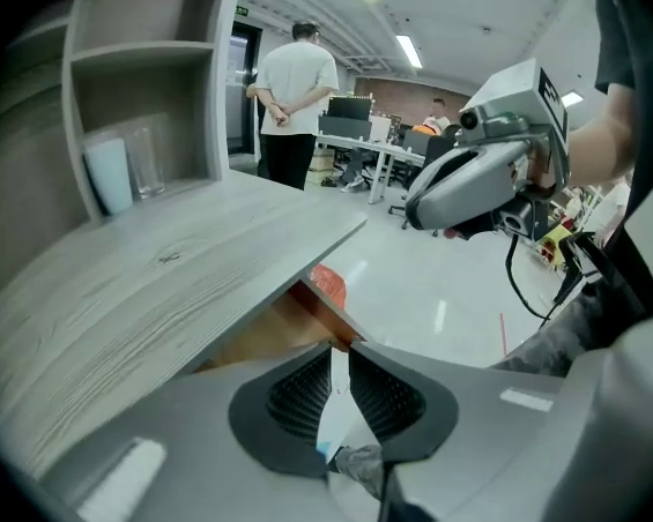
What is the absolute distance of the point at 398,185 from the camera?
122.85 inches

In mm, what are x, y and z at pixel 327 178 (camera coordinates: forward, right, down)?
(2757, 6, -1392)

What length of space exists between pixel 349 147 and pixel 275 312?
2489mm

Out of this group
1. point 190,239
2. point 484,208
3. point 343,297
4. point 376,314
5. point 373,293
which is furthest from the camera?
point 373,293

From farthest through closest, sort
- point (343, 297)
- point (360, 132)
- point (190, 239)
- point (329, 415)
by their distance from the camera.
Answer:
point (360, 132)
point (343, 297)
point (190, 239)
point (329, 415)

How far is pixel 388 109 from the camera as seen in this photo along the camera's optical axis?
11.921ft

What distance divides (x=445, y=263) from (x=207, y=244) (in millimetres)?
1750

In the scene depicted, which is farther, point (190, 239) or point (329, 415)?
point (190, 239)

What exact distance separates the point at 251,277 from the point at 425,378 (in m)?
0.14

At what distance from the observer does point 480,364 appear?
730 mm

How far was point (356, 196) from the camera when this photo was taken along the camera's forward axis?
7.868ft

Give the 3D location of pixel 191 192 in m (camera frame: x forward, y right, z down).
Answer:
(0.275, -0.258, -0.128)

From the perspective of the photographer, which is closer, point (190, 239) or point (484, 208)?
point (484, 208)

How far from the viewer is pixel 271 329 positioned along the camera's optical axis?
0.792ft

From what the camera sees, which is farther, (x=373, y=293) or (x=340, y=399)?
(x=373, y=293)

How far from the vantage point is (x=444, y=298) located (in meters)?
1.11

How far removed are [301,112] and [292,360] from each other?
124.0 centimetres

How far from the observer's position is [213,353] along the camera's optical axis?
9.7 centimetres

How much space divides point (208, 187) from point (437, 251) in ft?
6.02

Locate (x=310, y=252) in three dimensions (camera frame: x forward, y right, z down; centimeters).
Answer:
(17.3, -1.6, -0.9)

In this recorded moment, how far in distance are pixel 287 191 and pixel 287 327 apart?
0.760 feet

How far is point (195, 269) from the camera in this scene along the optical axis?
13.8 cm

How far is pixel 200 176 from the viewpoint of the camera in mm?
355
